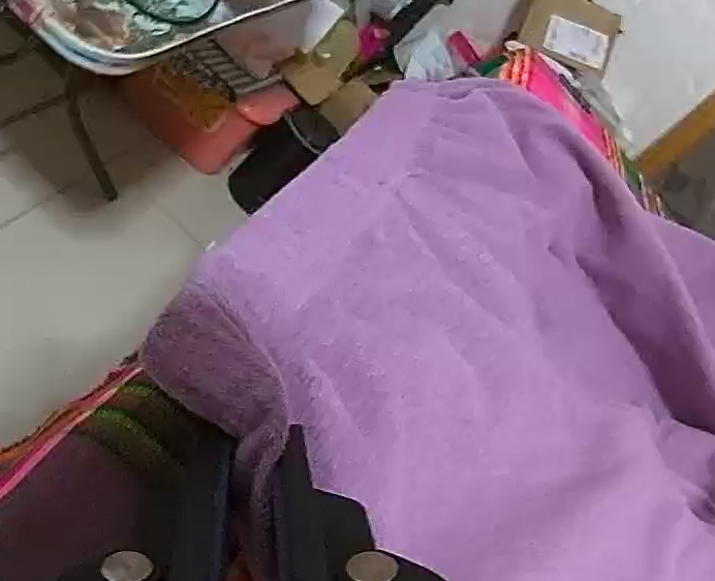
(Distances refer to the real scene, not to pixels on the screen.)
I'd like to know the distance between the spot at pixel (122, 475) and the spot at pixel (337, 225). 9.5 centimeters
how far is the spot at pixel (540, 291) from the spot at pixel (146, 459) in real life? 19.0 centimeters
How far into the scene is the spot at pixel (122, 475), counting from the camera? 12.0 centimeters
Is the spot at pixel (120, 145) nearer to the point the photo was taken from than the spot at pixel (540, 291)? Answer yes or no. no
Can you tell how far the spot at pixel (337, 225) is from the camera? 18.5 centimeters
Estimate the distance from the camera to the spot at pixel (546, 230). 29.3 centimeters
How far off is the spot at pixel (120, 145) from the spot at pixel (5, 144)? 23.5 centimeters
